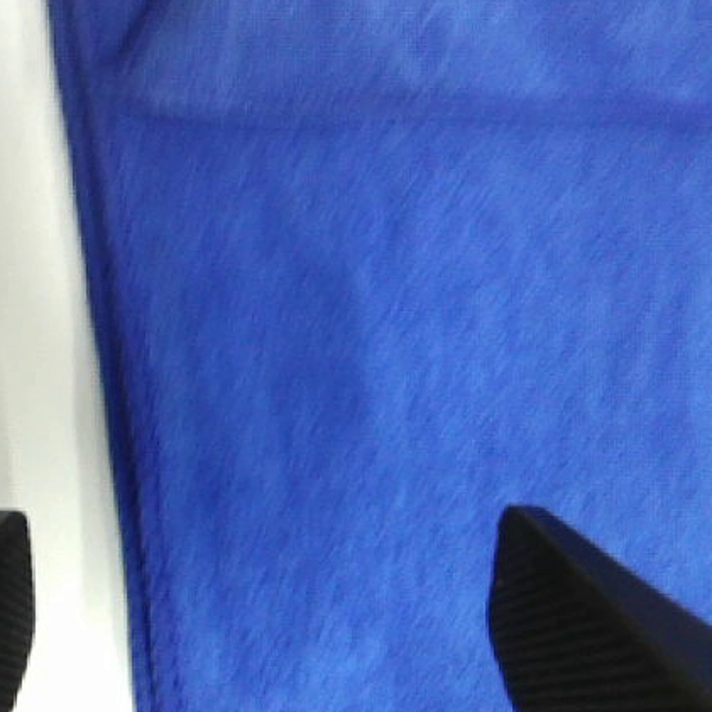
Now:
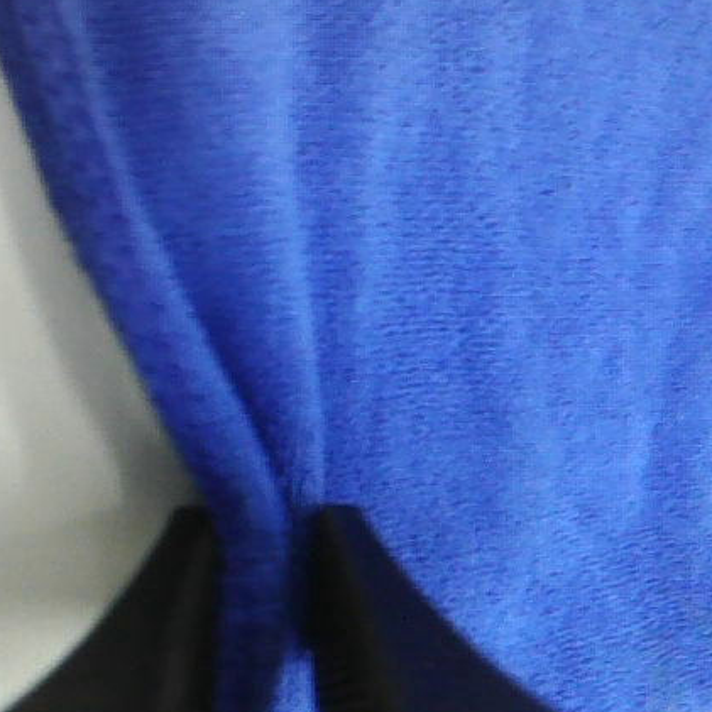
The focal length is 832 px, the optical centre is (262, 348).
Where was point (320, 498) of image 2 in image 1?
moved
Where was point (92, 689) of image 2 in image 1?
on the gripper
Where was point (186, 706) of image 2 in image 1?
on the gripper
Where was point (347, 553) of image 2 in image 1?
on the gripper
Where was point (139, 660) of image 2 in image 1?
on the gripper
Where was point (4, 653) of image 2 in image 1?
out of view
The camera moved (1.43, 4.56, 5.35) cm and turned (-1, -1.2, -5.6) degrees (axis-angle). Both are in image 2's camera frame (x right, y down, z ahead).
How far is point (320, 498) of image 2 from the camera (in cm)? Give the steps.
Match in image 1: it moved, so can't triangulate
Depth by eye ≈ 11.8 cm
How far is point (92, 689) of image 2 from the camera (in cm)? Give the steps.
Match in image 1: it moves with the camera, so can't triangulate
Depth by eye ≈ 7.4 cm
